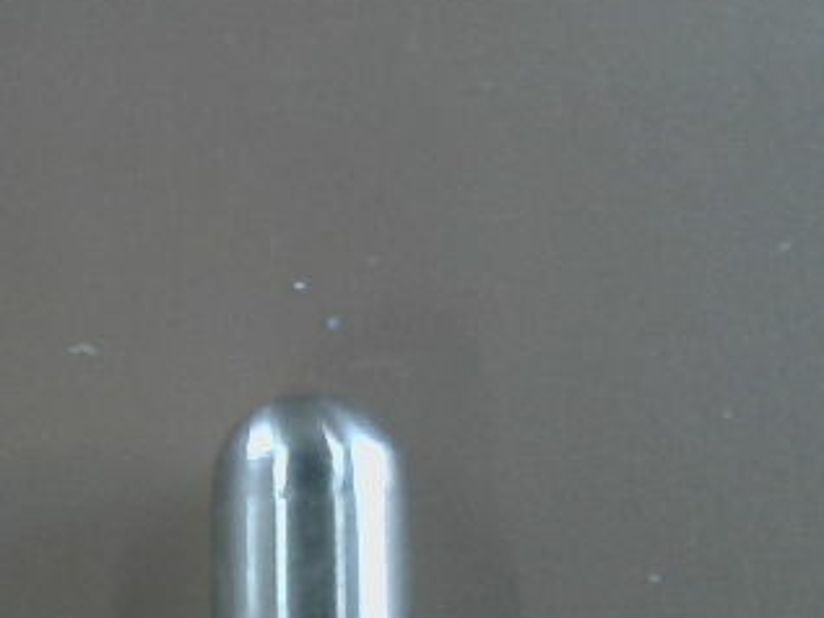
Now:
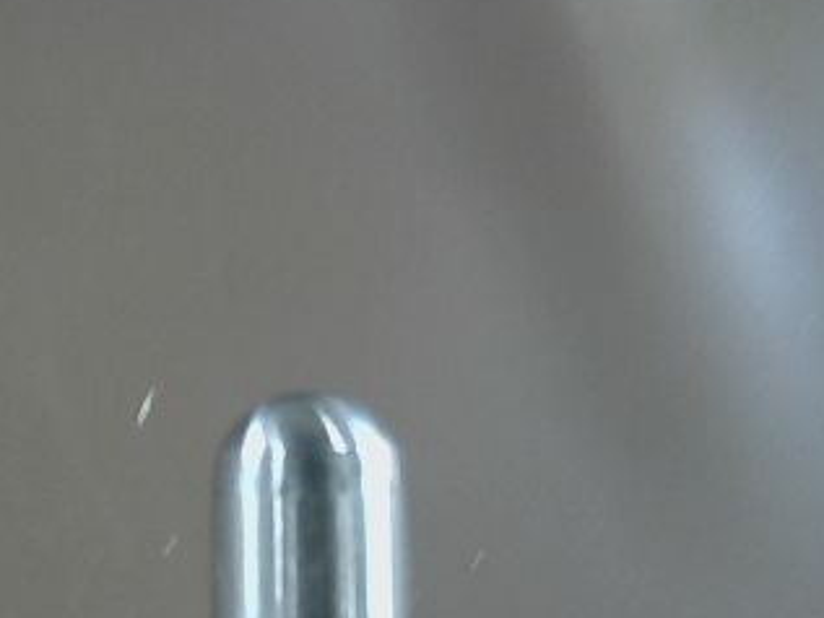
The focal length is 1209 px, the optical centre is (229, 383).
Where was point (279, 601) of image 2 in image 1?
moved
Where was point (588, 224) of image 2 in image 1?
out of view
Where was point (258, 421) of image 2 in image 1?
moved
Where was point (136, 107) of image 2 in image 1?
out of view
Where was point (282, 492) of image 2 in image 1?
moved
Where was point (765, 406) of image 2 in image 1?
out of view
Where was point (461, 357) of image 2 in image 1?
out of view
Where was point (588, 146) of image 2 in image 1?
out of view
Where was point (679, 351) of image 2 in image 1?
out of view
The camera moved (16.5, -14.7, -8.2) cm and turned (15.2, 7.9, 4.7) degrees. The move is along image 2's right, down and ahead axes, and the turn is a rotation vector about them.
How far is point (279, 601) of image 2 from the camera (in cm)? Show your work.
Same point in image 1: it moved, so can't triangulate
Depth ≈ 13.3 cm
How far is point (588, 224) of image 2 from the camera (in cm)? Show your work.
Same point in image 1: out of view, so can't triangulate
Depth ≈ 37.3 cm
